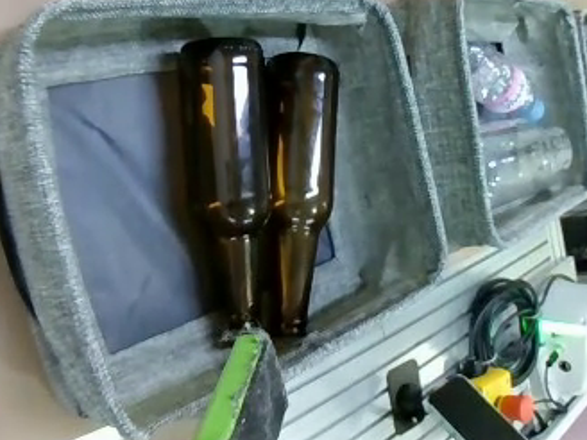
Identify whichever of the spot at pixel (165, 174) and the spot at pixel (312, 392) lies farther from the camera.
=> spot at pixel (312, 392)
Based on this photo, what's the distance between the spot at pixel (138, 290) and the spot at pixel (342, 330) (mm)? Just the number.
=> 135
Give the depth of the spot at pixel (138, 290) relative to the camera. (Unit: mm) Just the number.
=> 395
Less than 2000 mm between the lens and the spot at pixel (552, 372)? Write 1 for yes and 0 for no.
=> 1
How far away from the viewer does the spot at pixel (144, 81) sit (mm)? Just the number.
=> 402
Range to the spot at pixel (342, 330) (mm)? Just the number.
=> 425
